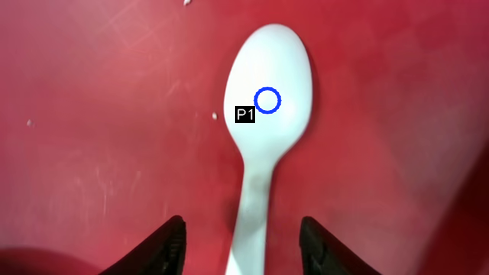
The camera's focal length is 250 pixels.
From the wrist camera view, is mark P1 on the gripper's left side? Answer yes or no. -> No.
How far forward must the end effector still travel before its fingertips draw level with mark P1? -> ~23mm.
